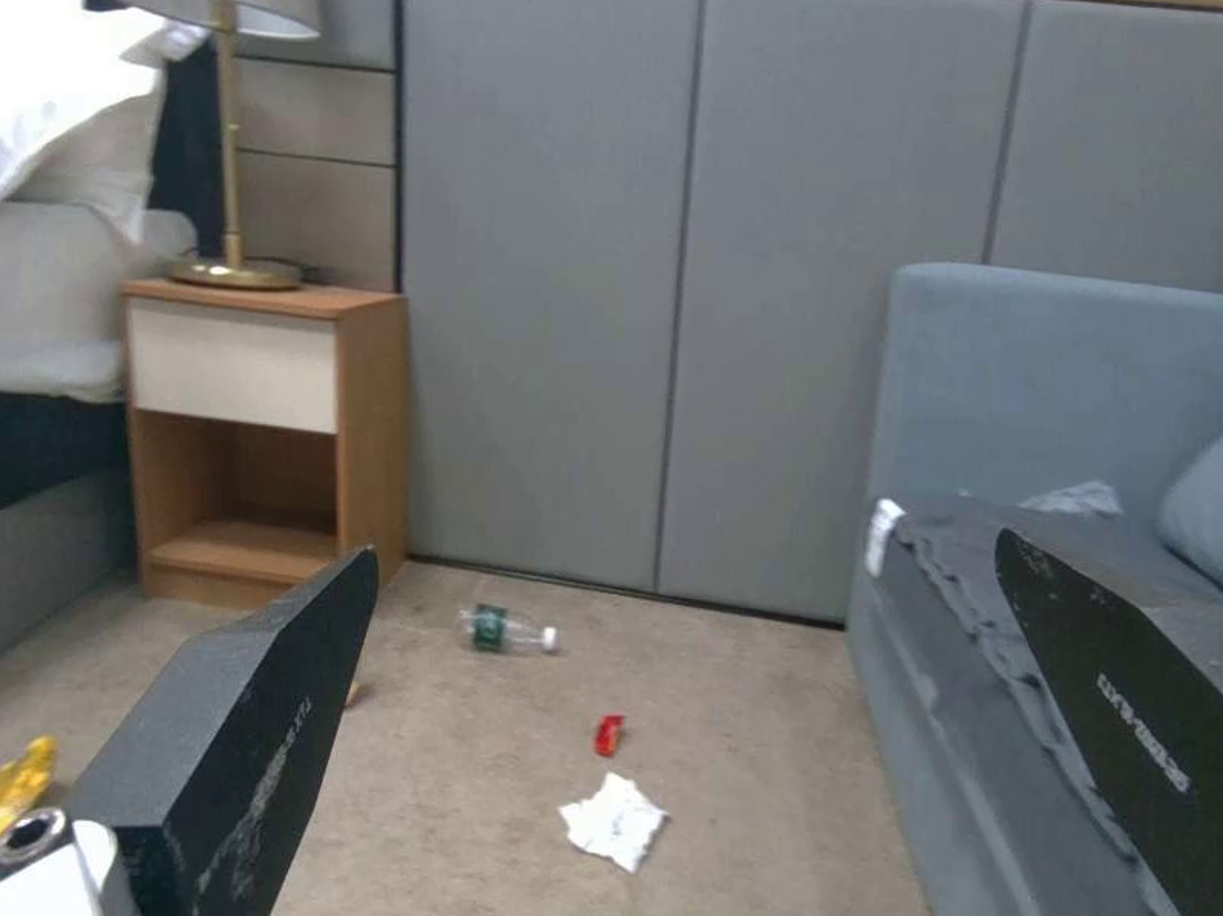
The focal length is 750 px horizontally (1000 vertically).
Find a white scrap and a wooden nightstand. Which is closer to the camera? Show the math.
White scrap: at (610, 824), depth: about 99.4 cm
Wooden nightstand: at (268, 399), depth: about 128.8 cm
Comparison: 99.4 < 128.8
Closer to the camera: white scrap
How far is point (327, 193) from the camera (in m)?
1.499
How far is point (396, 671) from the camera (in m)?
1.254
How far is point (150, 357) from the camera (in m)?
1.287
